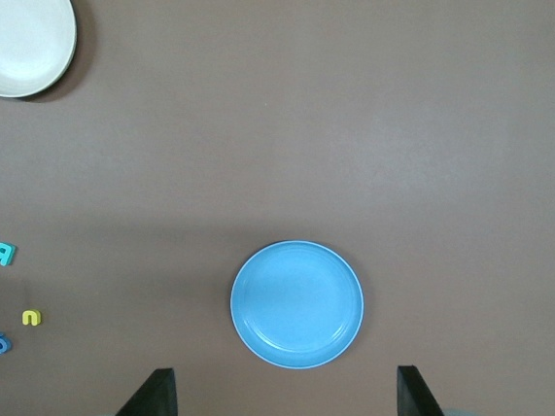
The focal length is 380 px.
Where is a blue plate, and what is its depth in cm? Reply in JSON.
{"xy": [297, 305], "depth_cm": 57.7}
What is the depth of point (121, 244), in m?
0.58
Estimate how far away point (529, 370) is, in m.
0.58
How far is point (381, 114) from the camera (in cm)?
54.4
